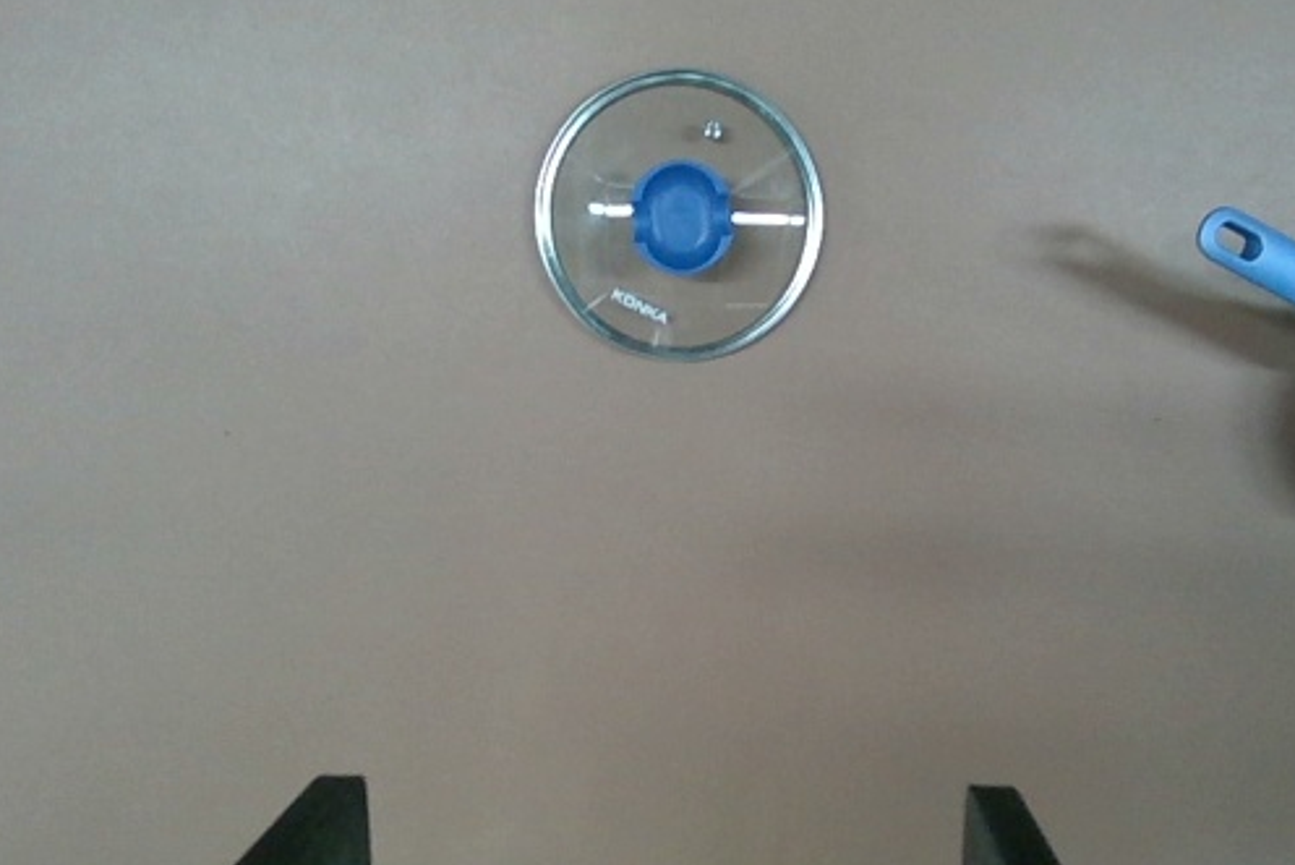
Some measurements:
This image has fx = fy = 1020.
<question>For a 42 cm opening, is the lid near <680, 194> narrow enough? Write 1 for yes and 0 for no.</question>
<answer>1</answer>
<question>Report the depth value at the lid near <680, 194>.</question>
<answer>0.567 m</answer>
